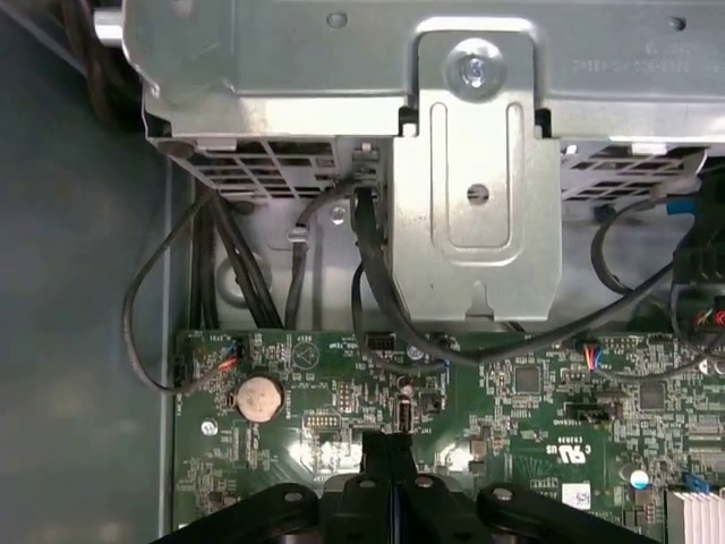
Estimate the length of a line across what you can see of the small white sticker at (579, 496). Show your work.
True size ≈ 1.4 cm
Edges: (561, 496), (591, 496)
Size in the image = 591 - 561 = 30 px
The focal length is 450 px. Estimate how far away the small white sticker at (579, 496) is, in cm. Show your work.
Distance = focal length * true size / size in the image = 450 * 1.4 / 30 = 21.0 cm
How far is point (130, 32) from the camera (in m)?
0.071
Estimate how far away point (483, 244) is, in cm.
12.7
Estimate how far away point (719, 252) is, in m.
0.145
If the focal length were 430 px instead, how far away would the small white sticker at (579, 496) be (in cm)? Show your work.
Distance = focal length * true size / size in the image = 430 * 1.4 / 30 = 20.1 cm
